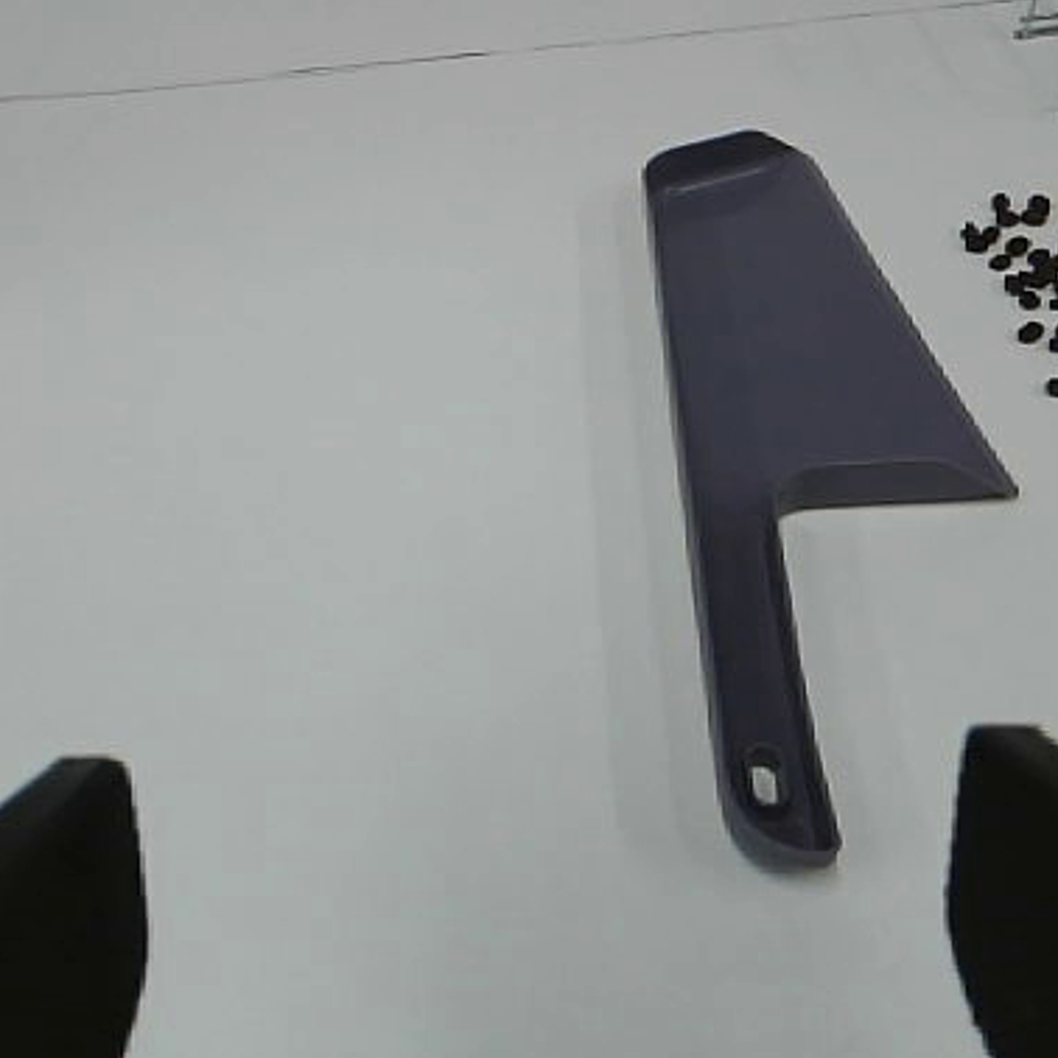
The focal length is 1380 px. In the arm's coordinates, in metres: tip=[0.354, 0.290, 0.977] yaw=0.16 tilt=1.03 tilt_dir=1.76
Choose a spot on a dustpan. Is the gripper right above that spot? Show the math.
Dustpan: at (801, 398)
Where the gripper would land: below the picture
Error right in the picture ~ 0.089 m
Error up in the picture ~ 0.271 m
Picture right, in the arm's axes = (cos(yaw), sin(yaw)) = (cos(0.16), sin(0.16)) = (0.987, 0.159)
Picture up, in the arm's axes = (-sin(yaw), cos(yaw)) = (-0.159, 0.987)
Move = error right * picture right + error up * picture up = 0.089 * (0.987, 0.159) + 0.271 * (-0.159, 0.987) = (0.045, 0.282) m
Goal = tip + move = (0.354, 0.290) + (0.045, 0.282) = (0.399, 0.572) m
Length of the move = sqrt(0.045**2 + 0.282**2) = 0.286 m
Lined up (within 0.02 m)? 0.286 >= 0.02, so no
